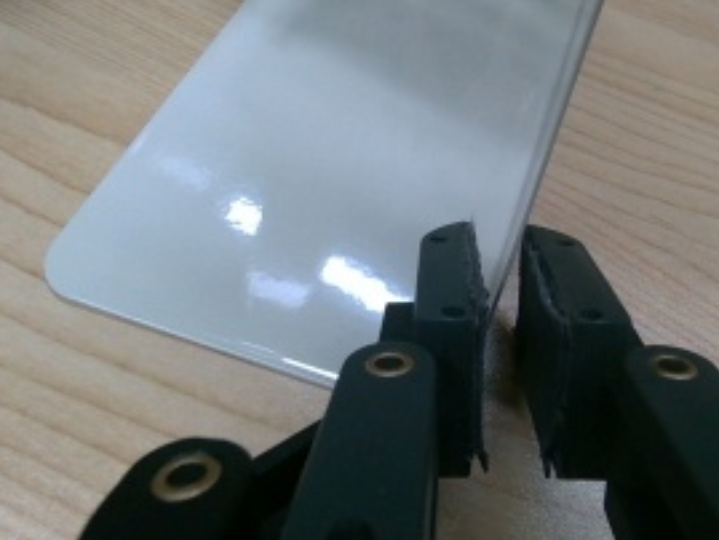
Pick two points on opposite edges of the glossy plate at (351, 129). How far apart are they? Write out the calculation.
True span ≈ 8.9 cm
Opposite edges: (195, 66), (536, 184)
Span in the image = √((536 - 195)² + (184 - 66)²) = 361 px
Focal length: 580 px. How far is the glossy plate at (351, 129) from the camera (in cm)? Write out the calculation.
Distance = focal length × true span / span in the image = 580 × 8.9 / 361 = 14.3 cm
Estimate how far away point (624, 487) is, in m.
0.070
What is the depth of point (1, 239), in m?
0.116
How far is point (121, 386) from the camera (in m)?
0.103
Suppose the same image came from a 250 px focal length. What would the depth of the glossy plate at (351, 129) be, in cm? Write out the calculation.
Distance = focal length × true span / span in the image = 250 × 8.9 / 361 = 6.2 cm
